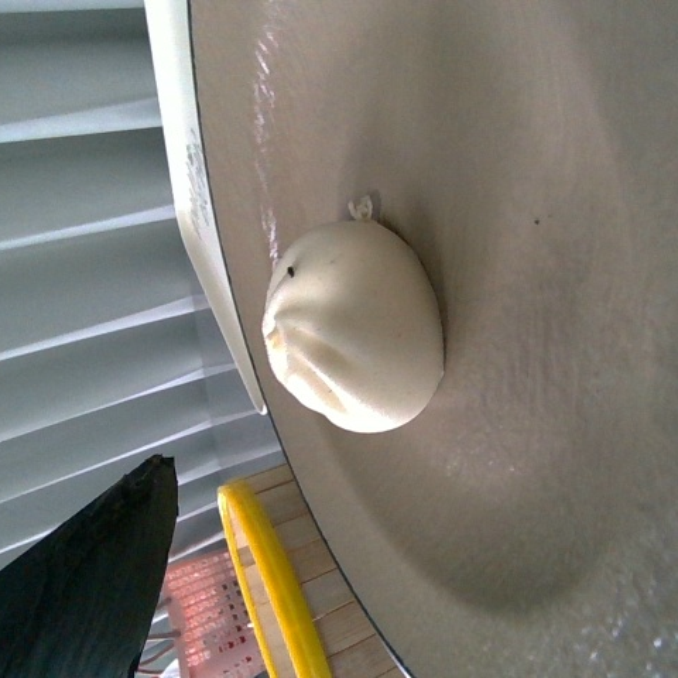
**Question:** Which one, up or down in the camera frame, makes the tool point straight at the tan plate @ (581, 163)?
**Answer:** Head up to aim at the tan plate.

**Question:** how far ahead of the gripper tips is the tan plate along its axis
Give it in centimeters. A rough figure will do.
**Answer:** 1 centimeter more.

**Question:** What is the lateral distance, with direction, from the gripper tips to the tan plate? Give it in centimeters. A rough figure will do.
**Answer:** From here, 3 centimeters to the right.

